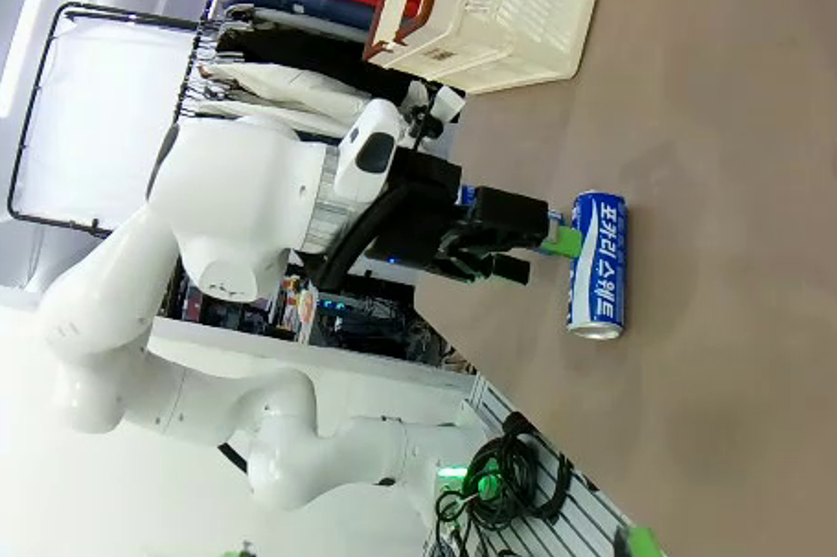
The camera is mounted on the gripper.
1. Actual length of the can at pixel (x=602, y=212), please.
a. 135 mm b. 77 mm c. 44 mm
a.
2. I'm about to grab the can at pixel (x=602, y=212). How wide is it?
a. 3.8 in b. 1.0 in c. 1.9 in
c.
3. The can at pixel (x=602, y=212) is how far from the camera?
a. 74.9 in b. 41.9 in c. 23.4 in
c.
